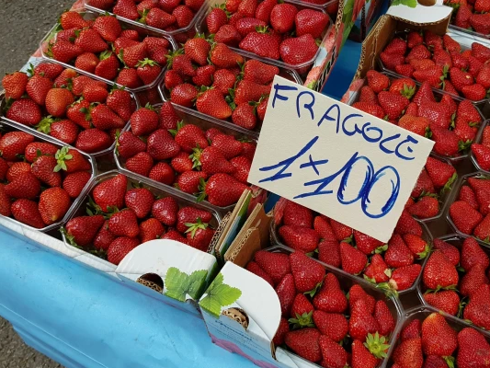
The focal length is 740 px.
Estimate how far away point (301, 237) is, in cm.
79.1
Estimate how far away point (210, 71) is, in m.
0.906
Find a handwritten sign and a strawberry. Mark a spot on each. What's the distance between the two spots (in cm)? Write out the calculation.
Handwritten sign: pixel (336, 159), depth: about 73.0 cm
Strawberry: pixel (473, 353), depth: about 73.4 cm
Offset in the image plane: about 23.4 cm
Depth offset = 73.4 - 73.0 = 0.4 cm
Straight-line distance = sqrt(offset in the image plane^2 + depth offset^2) = sqrt(23.4^2 + 0.4^2) = 23.4 cm
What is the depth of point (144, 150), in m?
0.859
